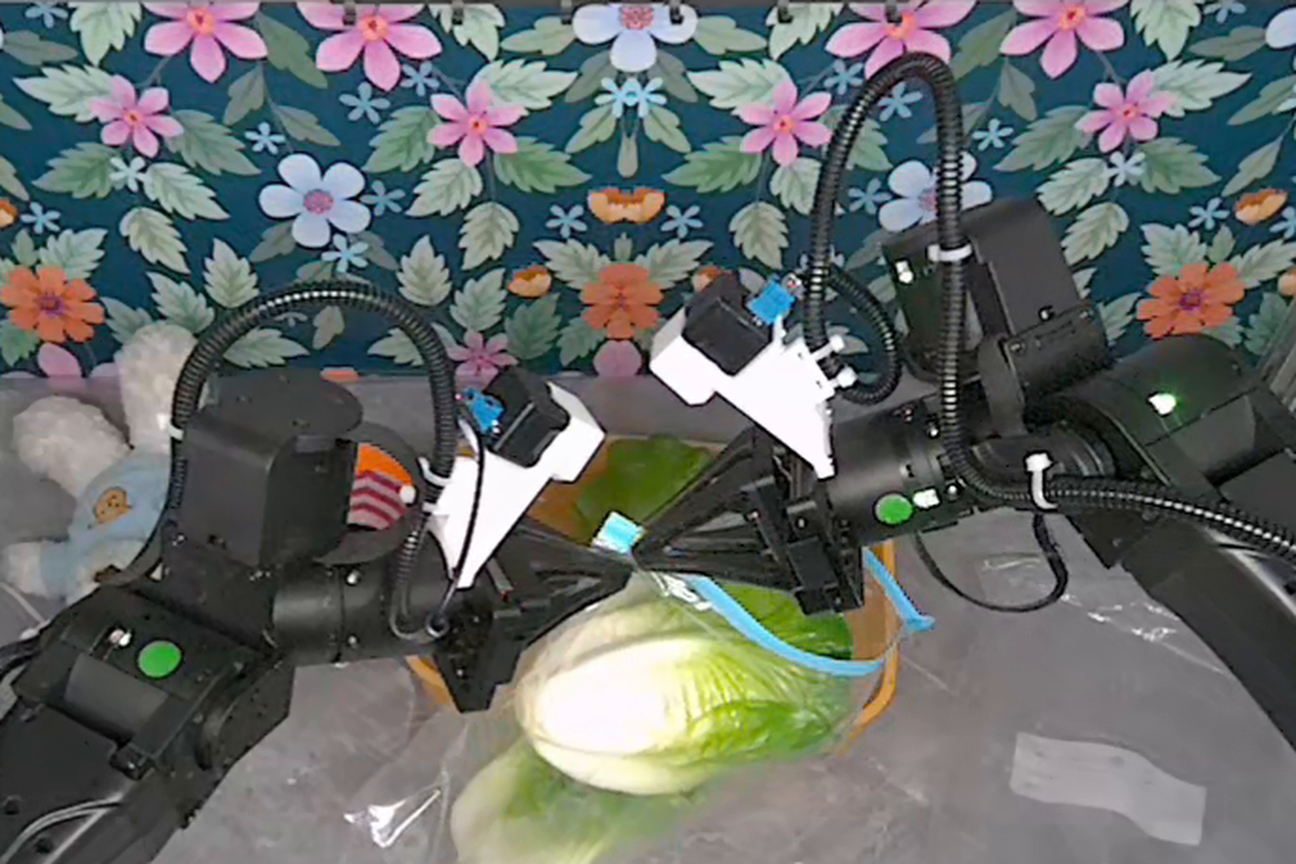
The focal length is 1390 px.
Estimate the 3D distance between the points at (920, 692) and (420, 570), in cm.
56.2
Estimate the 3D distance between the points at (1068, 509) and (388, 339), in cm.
80.7
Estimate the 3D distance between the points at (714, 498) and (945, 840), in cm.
44.8
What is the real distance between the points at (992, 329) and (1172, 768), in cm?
56.4
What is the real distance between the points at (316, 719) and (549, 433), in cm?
49.8
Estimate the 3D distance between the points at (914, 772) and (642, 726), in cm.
34.4
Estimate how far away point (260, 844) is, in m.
0.957
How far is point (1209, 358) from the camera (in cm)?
51.8
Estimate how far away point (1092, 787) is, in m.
0.981
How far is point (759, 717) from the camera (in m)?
0.727
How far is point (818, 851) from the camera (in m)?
0.950
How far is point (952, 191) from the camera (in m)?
0.535
